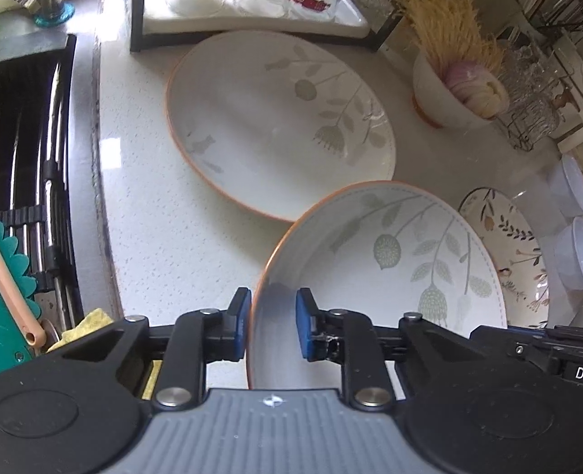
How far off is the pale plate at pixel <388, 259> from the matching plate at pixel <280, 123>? 0.142 m
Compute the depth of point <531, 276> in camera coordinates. 0.322 m
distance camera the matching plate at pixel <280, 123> 0.267 m
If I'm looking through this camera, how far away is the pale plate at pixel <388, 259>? 0.201 m
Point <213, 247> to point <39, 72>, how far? 0.237 m
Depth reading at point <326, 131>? 0.278 m
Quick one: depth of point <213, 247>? 0.216 m
